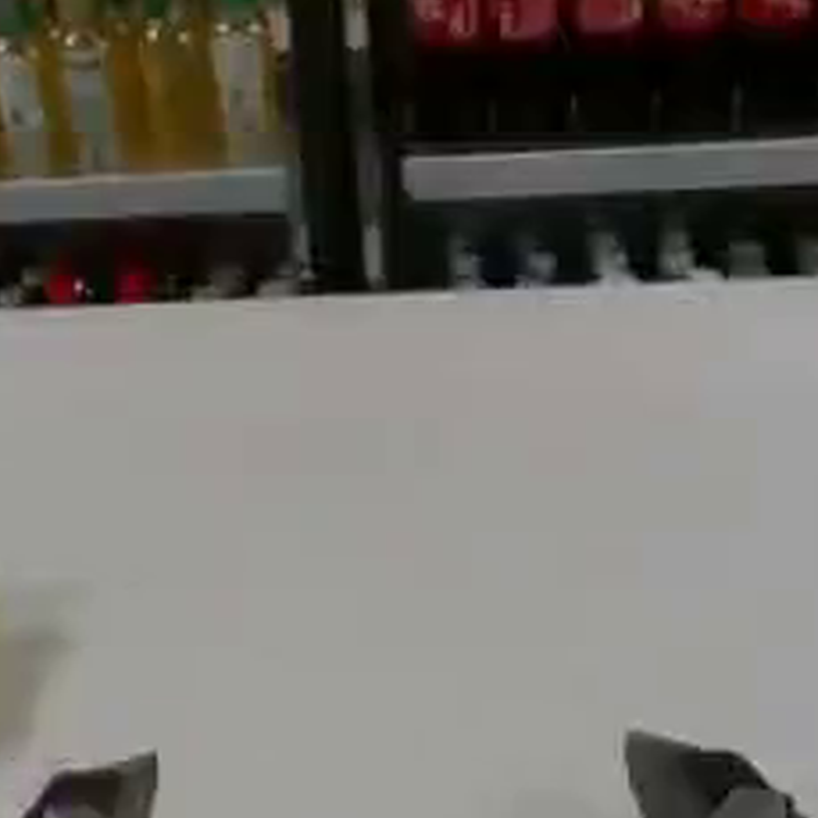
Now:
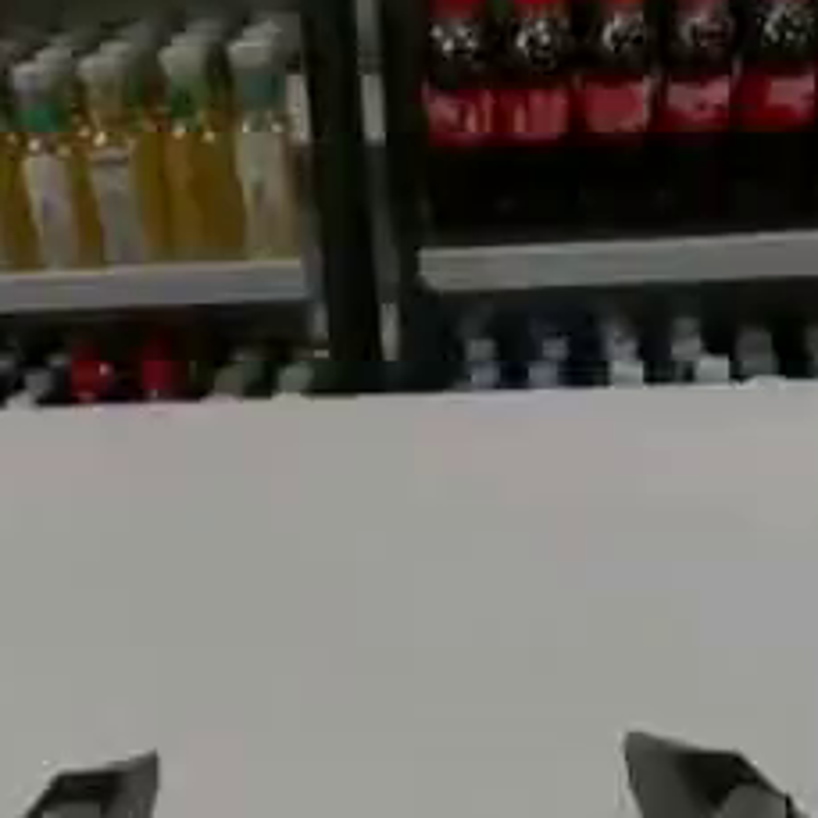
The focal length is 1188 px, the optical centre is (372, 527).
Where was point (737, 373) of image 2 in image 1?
[731, 282]
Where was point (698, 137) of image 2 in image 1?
[692, 37]
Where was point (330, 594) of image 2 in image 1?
[314, 500]
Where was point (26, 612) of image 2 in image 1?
out of view
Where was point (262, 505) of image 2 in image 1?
[242, 410]
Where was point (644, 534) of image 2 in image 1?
[641, 437]
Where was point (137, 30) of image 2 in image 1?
out of view
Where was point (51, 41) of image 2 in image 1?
out of view
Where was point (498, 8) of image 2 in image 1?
out of view
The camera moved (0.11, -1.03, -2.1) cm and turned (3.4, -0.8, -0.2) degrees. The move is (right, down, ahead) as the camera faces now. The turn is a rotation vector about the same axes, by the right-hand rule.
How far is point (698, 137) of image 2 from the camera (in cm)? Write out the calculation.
Match in image 1: (692, 37)
Lens distortion: small
Corrected for the turn = (692, 37) rotated by (-3.4, 0.8, 0.2) degrees = (704, 117)
Shift in y = 117 - 137 = -20 px
Pixels from centre = 117 - 527 = -410 px
Depth = (focal length × move down - pixels from centre × move ahead) / shift = (1188 × (-1.03) - (-410) × (-2.1)) / (-20) = (-1223.64 - 861) / (-20) = -2084.64 / (-20) = 104.2 cm
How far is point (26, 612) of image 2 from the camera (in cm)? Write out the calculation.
Match in image 1: out of view, so can't triangulate
Depth ≈ 49.7 cm
